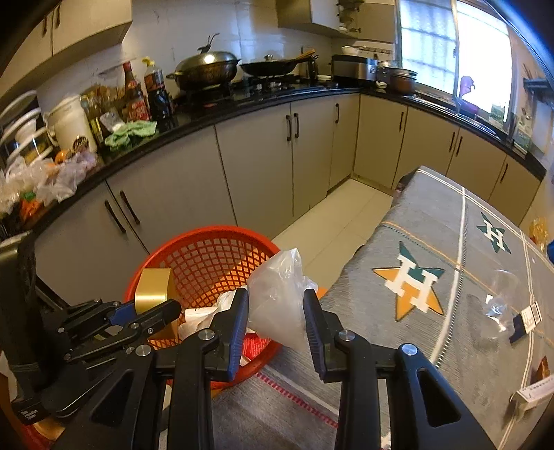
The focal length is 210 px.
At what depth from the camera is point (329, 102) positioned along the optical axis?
965 mm

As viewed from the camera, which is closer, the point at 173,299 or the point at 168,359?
the point at 168,359

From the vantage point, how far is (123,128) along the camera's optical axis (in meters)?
0.49

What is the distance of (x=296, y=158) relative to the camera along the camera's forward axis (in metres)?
1.02

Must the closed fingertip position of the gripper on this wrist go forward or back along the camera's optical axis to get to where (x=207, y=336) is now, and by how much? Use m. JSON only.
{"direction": "back", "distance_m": 0.055}

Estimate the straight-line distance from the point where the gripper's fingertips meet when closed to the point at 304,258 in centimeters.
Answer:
102.7

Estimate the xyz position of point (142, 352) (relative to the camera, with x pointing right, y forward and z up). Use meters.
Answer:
(-0.049, 0.061, -0.043)

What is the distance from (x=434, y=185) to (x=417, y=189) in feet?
0.21

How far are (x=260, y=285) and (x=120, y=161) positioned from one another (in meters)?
0.58

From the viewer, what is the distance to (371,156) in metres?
1.39

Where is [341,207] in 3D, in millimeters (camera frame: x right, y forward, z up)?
(479, 1412, 223)

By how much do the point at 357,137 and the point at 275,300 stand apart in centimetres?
162.9

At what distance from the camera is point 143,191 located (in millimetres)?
549

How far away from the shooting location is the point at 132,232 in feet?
1.90

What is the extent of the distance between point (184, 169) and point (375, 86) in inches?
60.86

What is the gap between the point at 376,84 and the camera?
1249 millimetres

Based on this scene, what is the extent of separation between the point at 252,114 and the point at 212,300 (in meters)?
0.67

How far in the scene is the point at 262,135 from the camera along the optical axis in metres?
0.79

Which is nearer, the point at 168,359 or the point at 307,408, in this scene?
the point at 168,359

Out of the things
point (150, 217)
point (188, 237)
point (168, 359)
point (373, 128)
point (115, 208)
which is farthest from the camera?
point (373, 128)

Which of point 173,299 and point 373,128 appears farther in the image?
point 373,128

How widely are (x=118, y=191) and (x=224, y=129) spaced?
0.41 m

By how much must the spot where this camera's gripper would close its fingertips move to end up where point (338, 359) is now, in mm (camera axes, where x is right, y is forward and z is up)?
(23, -63, -8)

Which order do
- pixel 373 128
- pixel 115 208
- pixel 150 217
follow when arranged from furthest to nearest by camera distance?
pixel 373 128
pixel 150 217
pixel 115 208

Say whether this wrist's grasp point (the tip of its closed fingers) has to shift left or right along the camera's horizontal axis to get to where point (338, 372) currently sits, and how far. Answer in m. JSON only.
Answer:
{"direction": "right", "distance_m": 0.022}

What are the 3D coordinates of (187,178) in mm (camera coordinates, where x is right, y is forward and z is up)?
(-285, 647, 202)

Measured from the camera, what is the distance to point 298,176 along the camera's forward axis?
1107mm
